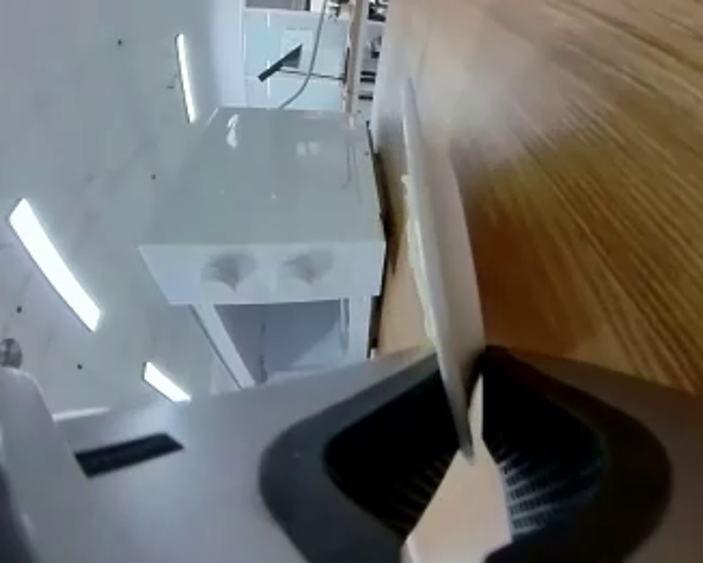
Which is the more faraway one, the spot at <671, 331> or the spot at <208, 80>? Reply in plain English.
My answer is the spot at <208, 80>.
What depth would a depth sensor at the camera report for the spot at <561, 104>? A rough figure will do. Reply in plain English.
The spot at <561, 104> sits about 8 cm away.
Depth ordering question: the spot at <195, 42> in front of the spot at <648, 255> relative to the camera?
No
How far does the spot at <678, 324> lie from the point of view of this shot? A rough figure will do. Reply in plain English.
Somewhere near 5 cm.
